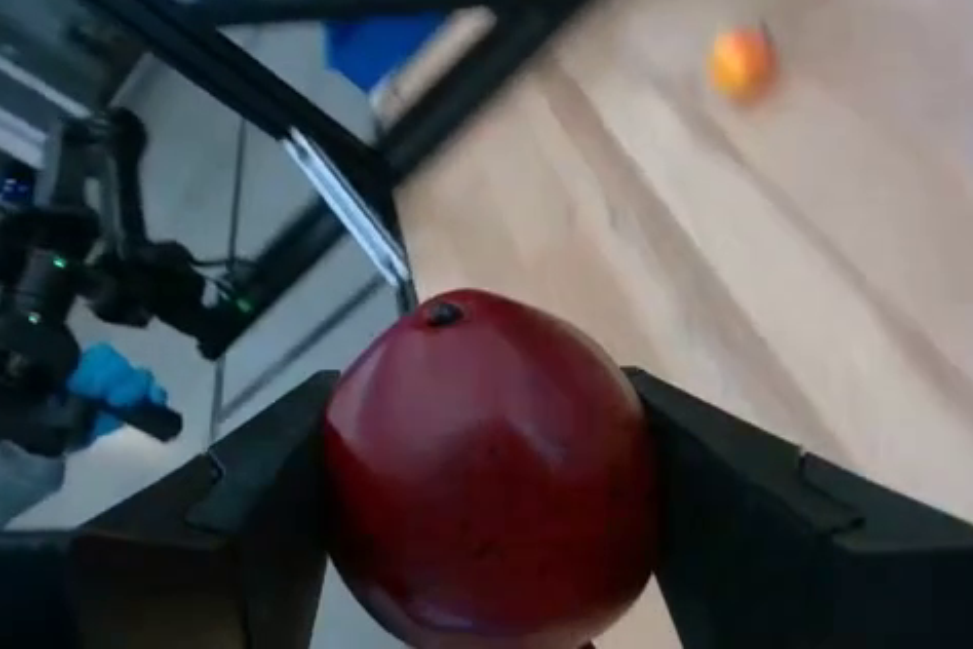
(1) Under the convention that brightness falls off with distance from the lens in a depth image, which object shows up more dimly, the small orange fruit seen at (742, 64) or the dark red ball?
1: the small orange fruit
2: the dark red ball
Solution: 1
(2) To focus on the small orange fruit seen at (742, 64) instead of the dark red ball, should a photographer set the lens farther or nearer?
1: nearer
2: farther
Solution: 2
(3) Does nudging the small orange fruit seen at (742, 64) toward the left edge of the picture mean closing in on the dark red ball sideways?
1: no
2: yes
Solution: 2
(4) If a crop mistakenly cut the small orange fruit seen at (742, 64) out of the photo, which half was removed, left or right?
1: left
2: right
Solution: 2
